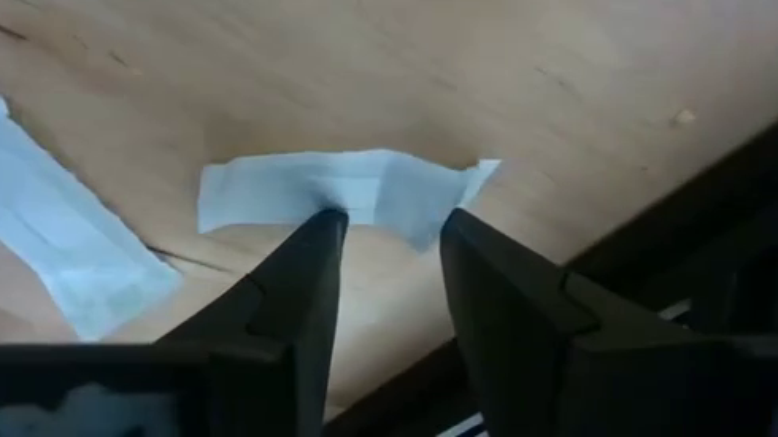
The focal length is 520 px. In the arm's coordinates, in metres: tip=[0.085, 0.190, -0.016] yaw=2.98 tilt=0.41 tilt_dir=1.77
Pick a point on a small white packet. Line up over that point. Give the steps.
Small white packet: pixel (396, 191)
Where the gripper would land: (400, 239)
Gap right in the image ≈ -0.002 m
Gap up in the image ≈ 0.017 m
Image right, in the arm's axes = (cos(yaw), sin(yaw)) = (cos(2.98), sin(2.98)) = (-0.987, 0.161)
Image up, in the arm's axes = (-sin(yaw), cos(yaw)) = (-0.161, -0.987)
Move = gap right · image right + gap up · image up = -0.002 · (-0.987, 0.161) + 0.017 · (-0.161, -0.987) = (-0.001, -0.017) m
New position = tip + move = (0.085, 0.190) + (-0.001, -0.017) = (0.084, 0.173) m
Distance to move = √((-0.001)² + (-0.017)²) = 0.017 m
Lined up to begin with (within 0.02 m)? 0.017 < 0.02, so yes
